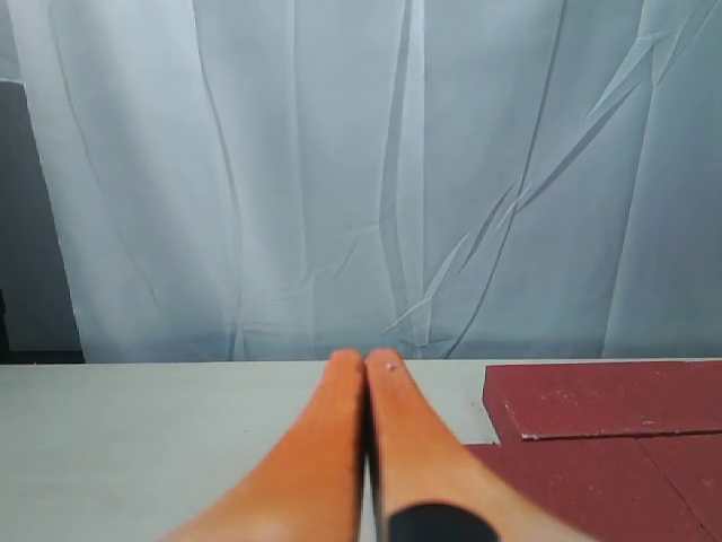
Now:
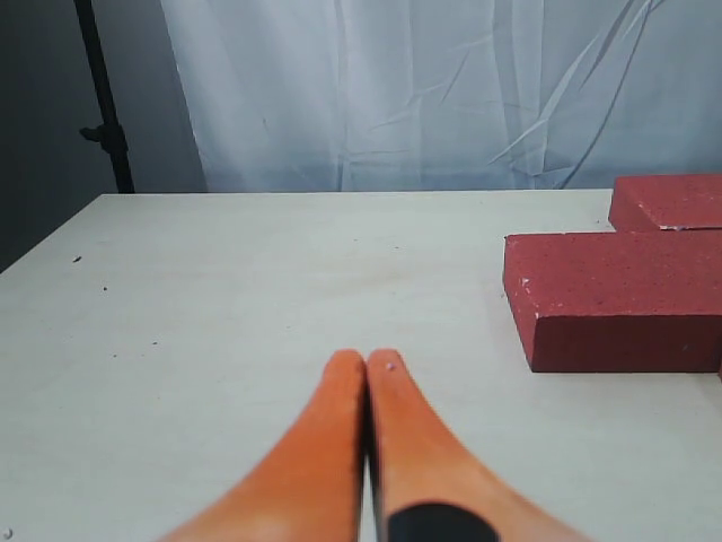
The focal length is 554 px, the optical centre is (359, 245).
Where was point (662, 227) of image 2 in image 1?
[524, 436]
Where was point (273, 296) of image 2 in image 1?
[150, 527]
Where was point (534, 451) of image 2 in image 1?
out of view
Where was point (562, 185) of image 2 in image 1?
[446, 355]
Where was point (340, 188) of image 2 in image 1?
[231, 357]
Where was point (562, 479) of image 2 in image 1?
out of view
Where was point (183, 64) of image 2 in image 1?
[69, 239]
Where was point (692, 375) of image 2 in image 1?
out of view
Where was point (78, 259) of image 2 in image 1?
out of view
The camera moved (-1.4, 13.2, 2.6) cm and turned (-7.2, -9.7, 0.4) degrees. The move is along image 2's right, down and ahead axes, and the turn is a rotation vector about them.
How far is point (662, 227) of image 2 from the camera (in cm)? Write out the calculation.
Match in image 1: (524, 436)
Lens distortion: small
Without the rotation = (524, 436) rotated by (7.2, 9.7, -0.4) degrees = (626, 369)
Parallax in y = 369 − 227 = 142 px
Pixels from centre = 369 − 245 = 124 px
Depth = (focal length × move down − pixels from centre × move ahead) ÷ parallax = (554 × 13.2 − 124 × 2.6) ÷ 142 = (7312.8 − 322.4) ÷ 142 = 6990.4 ÷ 142 = 49.2 cm
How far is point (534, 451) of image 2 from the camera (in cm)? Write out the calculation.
Match in image 1: out of view, so can't triangulate
Estimated depth ≈ 33.8 cm
